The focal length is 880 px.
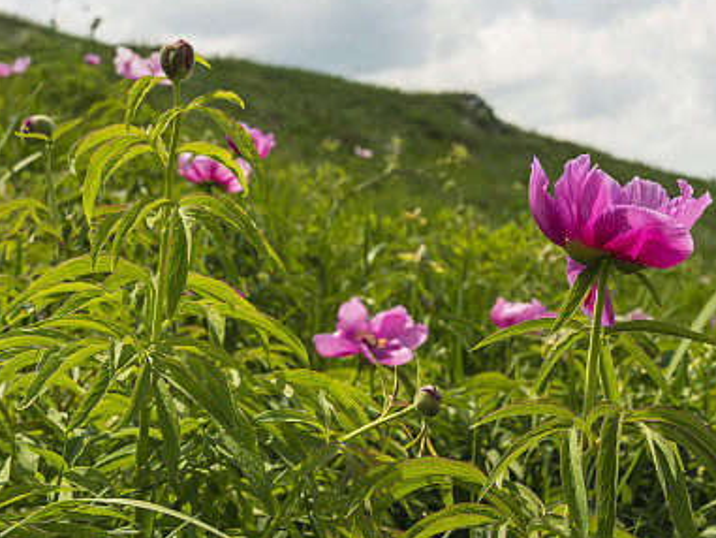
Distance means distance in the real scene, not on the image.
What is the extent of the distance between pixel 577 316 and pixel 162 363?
0.52 meters

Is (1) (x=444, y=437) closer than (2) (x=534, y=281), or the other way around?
(1) (x=444, y=437)

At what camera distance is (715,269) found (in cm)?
530

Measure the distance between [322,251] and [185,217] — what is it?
1.85 m

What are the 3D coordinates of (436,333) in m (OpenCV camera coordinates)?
(0.24, 0.19, 2.63)

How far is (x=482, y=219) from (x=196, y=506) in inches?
176

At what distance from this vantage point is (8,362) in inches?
44.5

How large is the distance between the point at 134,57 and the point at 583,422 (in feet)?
6.90

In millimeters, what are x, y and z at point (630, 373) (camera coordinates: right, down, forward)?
(698, 265, 2237)

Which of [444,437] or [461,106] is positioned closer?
[444,437]

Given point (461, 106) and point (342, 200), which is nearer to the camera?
point (342, 200)

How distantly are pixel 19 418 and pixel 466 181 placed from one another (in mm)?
6801

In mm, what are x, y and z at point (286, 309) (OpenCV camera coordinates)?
(-204, 115, 2615)

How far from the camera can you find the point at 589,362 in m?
0.95

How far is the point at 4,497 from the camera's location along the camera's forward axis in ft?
3.62

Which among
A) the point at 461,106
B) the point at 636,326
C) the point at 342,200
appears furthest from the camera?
the point at 461,106

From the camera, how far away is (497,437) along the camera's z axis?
2.02m

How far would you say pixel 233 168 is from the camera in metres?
1.16

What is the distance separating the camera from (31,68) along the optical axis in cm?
474

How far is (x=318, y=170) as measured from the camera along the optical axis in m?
5.04

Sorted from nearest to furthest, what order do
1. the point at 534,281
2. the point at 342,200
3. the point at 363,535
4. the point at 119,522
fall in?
the point at 363,535 → the point at 119,522 → the point at 534,281 → the point at 342,200

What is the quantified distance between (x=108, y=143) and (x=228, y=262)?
0.86 ft

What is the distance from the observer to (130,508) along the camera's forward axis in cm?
137
